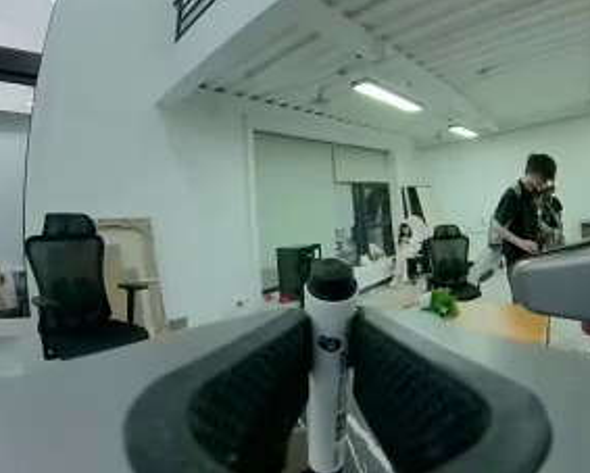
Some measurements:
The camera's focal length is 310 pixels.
Could you estimate how far the spot at pixel (543, 136) is from the camera?
4.60 meters.
Does the spot at pixel (228, 201) or the spot at pixel (63, 249) sit farther from the camera?
The spot at pixel (228, 201).
how far away is the spot at pixel (240, 251) from the camera in this shot
3.87 meters.
how far away is the spot at pixel (370, 242) from the camera in this shot
5.98 meters.
Estimate the distance between the camera and the spot at pixel (413, 40).
2.35 meters.
I'm wondering how far the spot at pixel (228, 201) is from the spot at pixel (240, 251).
0.62 meters.
